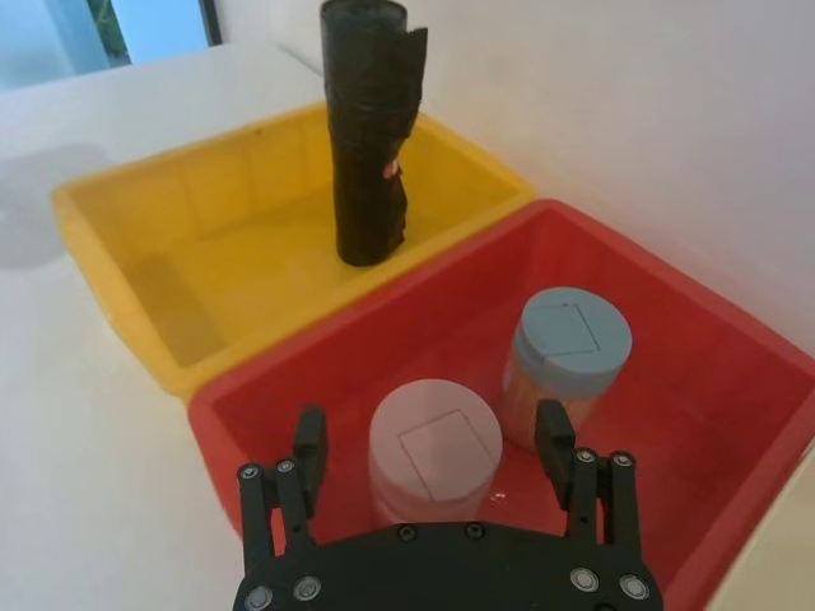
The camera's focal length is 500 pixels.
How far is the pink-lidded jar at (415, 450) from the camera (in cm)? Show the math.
True size ≈ 5.0 cm
Edges: (368, 450), (502, 450)
Size in the image = 502 − 368 = 134 px
Depth = focal length × true size / size in the image = 500 × 5.0 / 134 = 18.7 cm
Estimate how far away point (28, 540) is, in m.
0.237
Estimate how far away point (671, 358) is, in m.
0.290
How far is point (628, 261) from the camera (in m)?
0.286
